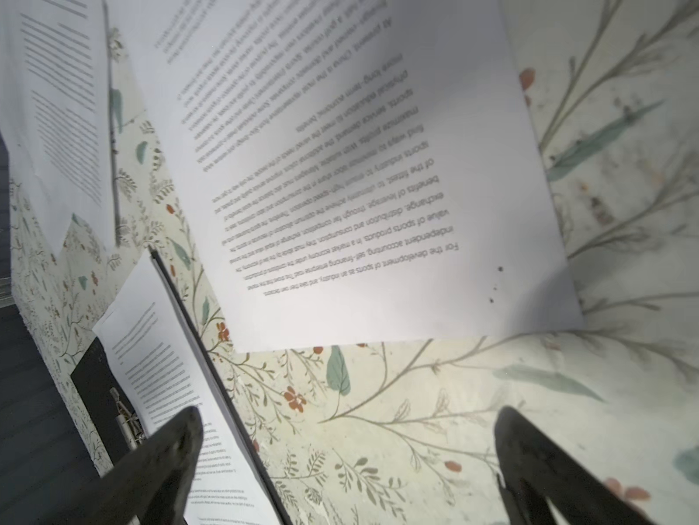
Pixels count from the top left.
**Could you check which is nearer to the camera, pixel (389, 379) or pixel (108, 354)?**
pixel (389, 379)

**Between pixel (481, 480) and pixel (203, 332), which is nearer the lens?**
pixel (481, 480)

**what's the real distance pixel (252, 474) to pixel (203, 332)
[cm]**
approx. 11.8 centimetres

